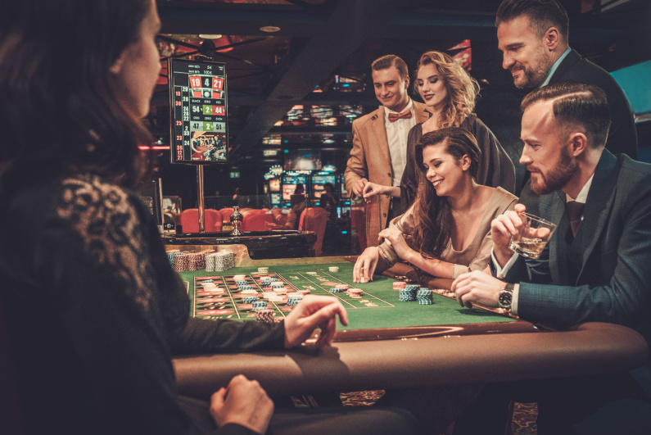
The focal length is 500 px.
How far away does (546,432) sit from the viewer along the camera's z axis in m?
1.61

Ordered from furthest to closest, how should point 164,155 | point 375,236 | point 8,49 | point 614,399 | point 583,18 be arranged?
point 164,155 > point 583,18 > point 375,236 > point 614,399 > point 8,49

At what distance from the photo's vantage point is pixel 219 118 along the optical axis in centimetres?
495

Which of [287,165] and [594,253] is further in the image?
[287,165]

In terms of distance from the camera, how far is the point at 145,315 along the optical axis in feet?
2.32

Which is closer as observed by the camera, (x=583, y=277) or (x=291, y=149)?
(x=583, y=277)

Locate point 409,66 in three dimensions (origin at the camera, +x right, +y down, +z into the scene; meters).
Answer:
(1.28, -2.28, 7.56)

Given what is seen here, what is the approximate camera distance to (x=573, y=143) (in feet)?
5.31

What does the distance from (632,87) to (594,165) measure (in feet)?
14.5

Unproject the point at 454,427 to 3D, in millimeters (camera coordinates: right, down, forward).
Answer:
(479, 781, 1864)

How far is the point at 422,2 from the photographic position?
204 inches

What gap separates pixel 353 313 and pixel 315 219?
530 centimetres

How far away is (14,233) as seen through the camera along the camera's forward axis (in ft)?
2.23

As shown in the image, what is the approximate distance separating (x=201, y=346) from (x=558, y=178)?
49.2 inches

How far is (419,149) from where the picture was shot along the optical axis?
9.41 feet

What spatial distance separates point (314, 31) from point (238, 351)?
16.6ft

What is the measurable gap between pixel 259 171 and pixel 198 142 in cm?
1979

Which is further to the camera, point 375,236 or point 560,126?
point 375,236

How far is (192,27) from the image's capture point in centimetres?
544

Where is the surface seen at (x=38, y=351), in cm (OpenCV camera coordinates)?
(-41, 19, 71)

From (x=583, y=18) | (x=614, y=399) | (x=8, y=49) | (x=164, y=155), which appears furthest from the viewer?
(x=164, y=155)

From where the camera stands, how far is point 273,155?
21.2 m

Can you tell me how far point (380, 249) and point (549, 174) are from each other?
1.07 m
